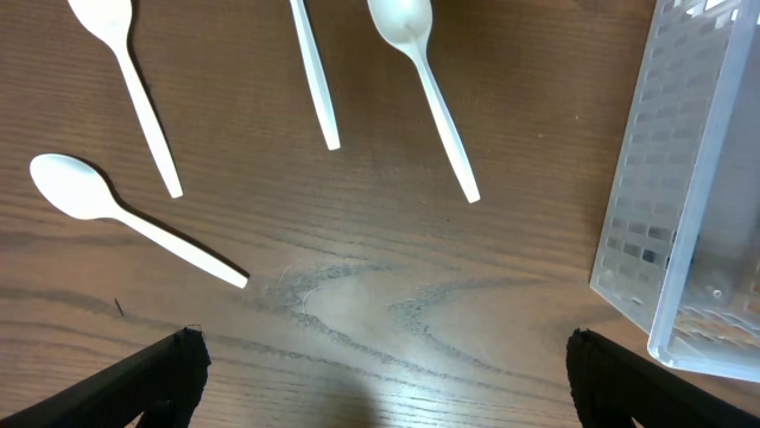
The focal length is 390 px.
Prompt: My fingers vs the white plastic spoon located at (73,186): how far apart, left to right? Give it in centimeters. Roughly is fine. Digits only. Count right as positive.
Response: -21

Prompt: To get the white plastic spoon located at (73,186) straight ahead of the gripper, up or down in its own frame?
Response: down

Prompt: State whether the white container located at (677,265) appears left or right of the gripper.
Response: right

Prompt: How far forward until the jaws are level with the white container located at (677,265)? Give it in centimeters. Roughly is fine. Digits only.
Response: 9

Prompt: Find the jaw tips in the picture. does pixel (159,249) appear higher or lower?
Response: higher

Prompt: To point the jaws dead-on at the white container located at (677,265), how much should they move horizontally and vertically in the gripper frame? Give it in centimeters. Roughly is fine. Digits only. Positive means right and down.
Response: 15, 4

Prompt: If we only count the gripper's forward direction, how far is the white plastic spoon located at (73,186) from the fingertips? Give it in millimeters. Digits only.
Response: 175

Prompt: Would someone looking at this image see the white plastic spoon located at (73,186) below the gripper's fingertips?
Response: no

